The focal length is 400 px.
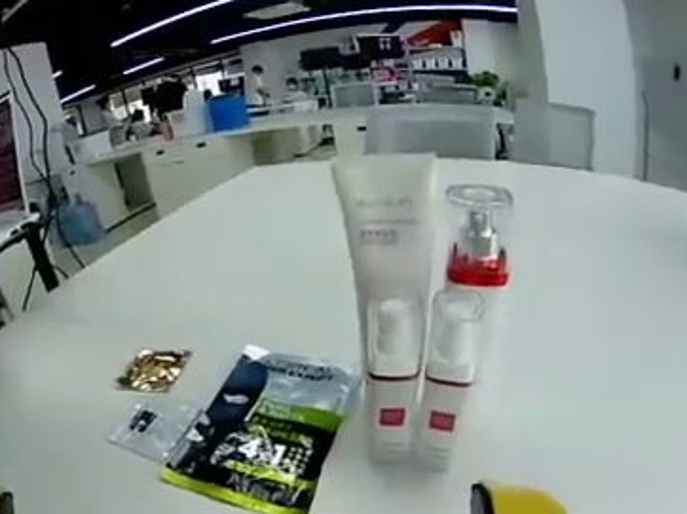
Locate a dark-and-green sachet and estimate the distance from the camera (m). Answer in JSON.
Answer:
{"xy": [264, 431], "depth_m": 0.272}

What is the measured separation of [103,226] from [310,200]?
320.4 centimetres

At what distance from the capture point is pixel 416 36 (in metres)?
5.11

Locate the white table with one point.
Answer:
(625, 374)

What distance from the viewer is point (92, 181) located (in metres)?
3.14

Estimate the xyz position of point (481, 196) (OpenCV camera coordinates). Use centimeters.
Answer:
(7.9, -3.6, 21.7)

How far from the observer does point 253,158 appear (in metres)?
2.95

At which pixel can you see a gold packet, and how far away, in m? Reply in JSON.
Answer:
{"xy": [152, 368], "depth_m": 0.351}

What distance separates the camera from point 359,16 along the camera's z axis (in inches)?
201.78

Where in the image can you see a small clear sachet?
(150,427)

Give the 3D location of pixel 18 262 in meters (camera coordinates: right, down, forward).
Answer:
(-1.712, -0.031, 1.619)

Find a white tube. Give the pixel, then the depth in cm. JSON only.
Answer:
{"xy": [382, 251], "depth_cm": 23.4}

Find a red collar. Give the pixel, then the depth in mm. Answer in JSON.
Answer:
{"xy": [469, 270], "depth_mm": 220}

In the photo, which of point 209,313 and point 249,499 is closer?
point 249,499

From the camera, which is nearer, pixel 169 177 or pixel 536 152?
pixel 536 152

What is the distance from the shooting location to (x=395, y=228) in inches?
9.03

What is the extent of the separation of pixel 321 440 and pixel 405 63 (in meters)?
5.14

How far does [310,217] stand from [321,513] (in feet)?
1.84

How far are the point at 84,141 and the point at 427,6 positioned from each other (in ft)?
15.66

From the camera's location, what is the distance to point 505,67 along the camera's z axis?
4.77 metres

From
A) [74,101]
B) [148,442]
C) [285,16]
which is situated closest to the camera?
[148,442]

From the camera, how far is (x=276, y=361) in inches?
13.84

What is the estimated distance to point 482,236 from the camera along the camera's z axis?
0.713 feet
